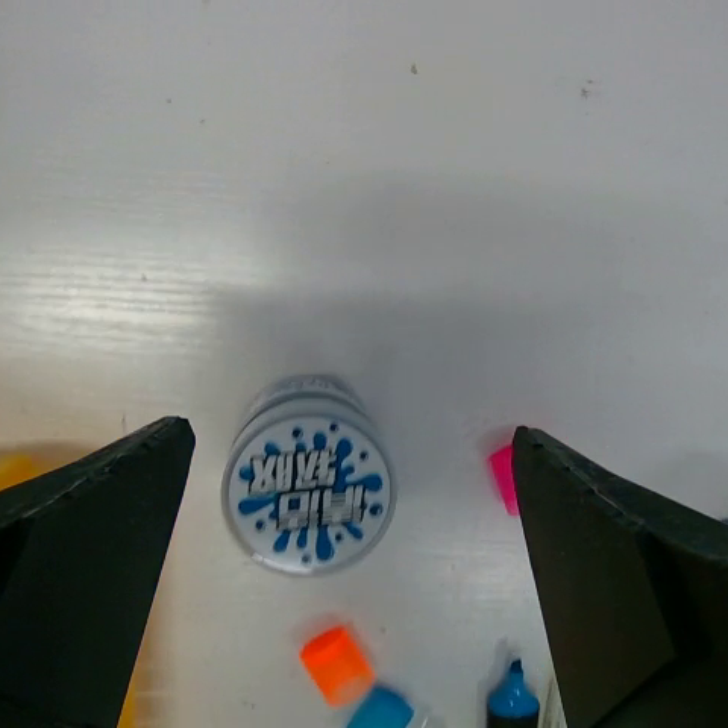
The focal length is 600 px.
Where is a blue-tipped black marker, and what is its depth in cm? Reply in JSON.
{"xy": [511, 704], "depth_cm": 30.5}
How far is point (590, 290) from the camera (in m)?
0.291
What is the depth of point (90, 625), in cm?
10.0
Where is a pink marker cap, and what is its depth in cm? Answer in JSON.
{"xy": [501, 461], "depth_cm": 29.2}
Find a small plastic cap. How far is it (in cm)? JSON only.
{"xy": [332, 658], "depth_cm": 29.2}
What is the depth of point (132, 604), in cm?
11.8
